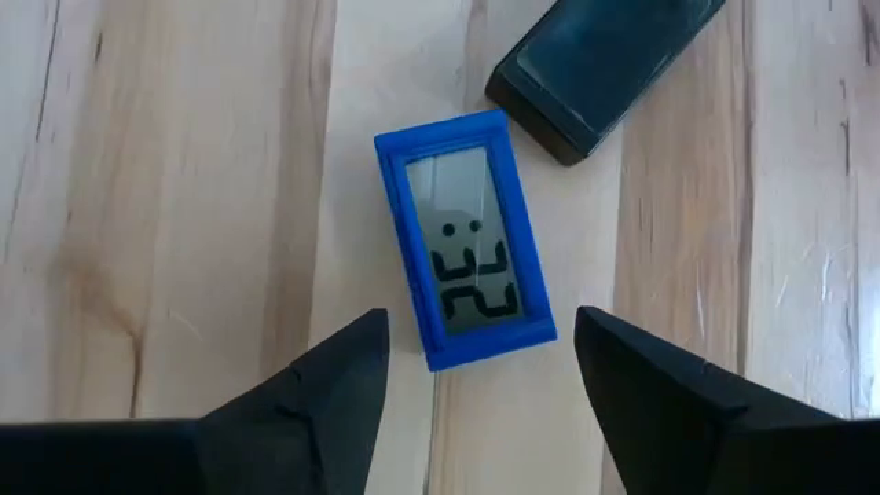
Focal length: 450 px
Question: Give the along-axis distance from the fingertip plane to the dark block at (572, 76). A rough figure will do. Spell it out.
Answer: three centimetres

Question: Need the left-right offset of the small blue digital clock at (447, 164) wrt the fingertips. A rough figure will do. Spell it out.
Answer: left one centimetre

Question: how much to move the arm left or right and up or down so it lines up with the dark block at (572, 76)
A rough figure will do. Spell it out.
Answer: right two centimetres; up six centimetres

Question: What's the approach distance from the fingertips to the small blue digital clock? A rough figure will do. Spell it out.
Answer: two centimetres

